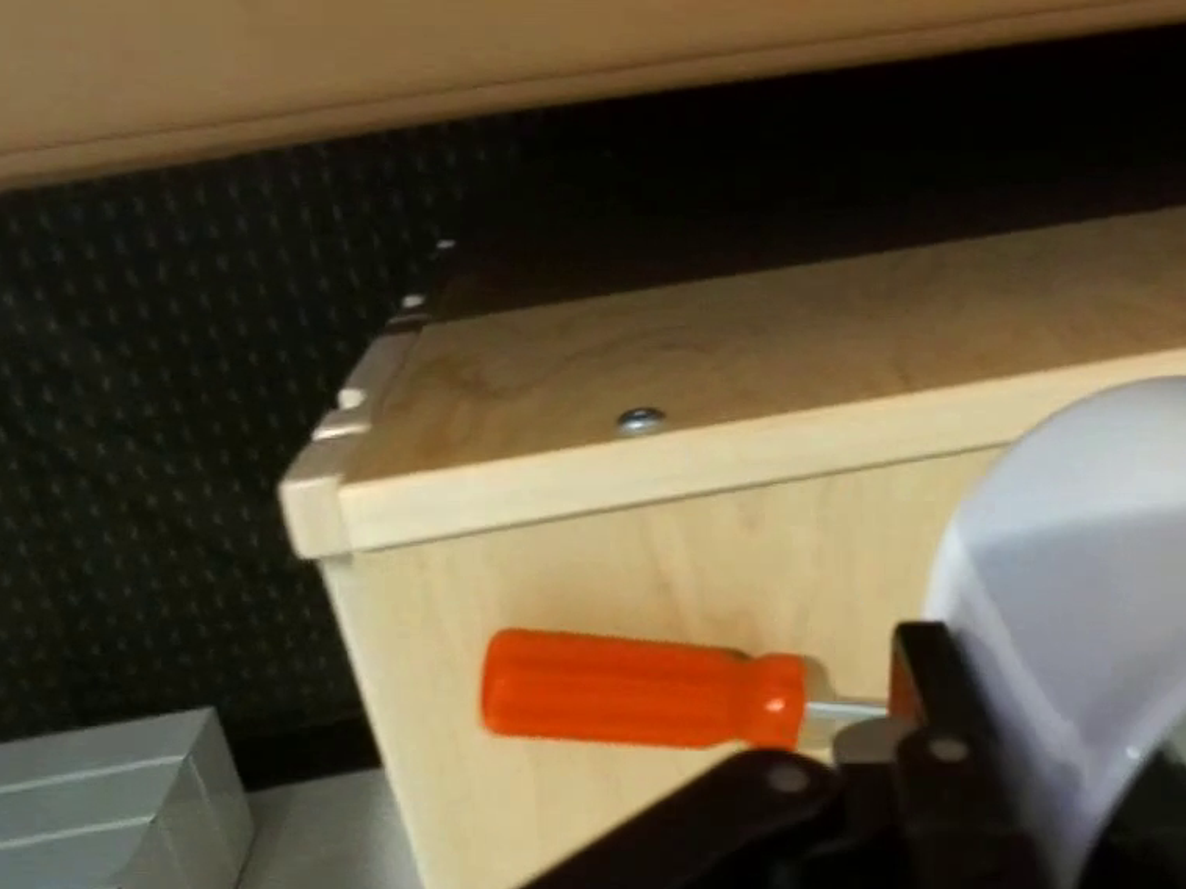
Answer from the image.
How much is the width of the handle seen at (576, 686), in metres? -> Width-wise, the handle seen at (576, 686) comes in at 0.027 metres.
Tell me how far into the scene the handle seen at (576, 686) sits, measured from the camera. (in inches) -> From where the picture was taken, the handle seen at (576, 686) is about 11.8 inches away.
